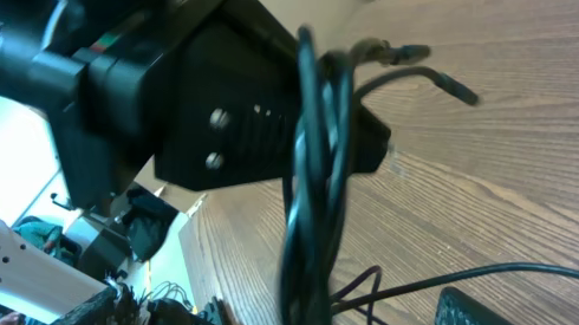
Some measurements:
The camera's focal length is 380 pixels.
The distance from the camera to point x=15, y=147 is 3421 mm.
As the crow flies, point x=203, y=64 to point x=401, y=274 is 377 mm.
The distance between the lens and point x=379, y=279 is 443 mm.
